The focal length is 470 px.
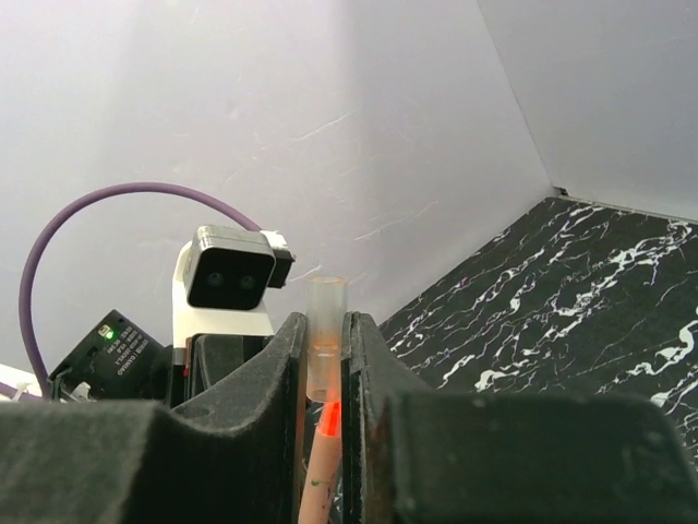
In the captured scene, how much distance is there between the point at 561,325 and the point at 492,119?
0.401 meters

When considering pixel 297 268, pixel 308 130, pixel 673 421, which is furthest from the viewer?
pixel 297 268

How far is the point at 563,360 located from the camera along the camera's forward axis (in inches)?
21.49

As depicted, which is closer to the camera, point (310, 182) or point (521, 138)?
point (310, 182)

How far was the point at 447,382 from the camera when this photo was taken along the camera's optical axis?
617 mm

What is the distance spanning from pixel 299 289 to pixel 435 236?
0.260m

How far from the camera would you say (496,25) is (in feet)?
2.491

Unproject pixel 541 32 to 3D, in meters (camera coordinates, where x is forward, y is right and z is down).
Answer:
(0.692, 0.284, -0.338)

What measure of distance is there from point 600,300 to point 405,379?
591 mm

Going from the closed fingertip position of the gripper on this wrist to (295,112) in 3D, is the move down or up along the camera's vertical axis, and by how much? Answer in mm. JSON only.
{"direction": "up", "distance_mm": 243}

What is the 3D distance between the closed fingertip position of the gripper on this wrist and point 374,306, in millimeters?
689

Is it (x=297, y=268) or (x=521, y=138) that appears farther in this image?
(x=521, y=138)

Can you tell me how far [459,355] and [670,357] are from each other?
0.249 meters

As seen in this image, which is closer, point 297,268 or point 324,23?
point 324,23

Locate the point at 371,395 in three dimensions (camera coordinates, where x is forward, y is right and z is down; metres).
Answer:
(0.079, 0.004, 0.022)

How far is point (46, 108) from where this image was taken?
0.619 metres

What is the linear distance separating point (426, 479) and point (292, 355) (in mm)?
75

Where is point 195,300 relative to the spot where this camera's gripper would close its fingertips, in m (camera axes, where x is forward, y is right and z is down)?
(0.107, -0.076, 0.002)

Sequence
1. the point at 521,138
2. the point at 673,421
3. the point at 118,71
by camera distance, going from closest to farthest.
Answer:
the point at 673,421, the point at 118,71, the point at 521,138

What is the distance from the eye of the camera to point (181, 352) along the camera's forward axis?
0.798 ft

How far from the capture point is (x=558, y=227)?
767mm

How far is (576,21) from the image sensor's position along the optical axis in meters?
0.631

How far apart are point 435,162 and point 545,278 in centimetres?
27.1

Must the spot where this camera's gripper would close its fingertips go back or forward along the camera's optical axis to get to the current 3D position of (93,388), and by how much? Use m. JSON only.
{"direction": "forward", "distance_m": 0.131}

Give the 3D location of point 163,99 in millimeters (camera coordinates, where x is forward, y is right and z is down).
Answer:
(658, -258, -224)

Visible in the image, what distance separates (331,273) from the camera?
80.0 centimetres

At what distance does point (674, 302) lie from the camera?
528mm
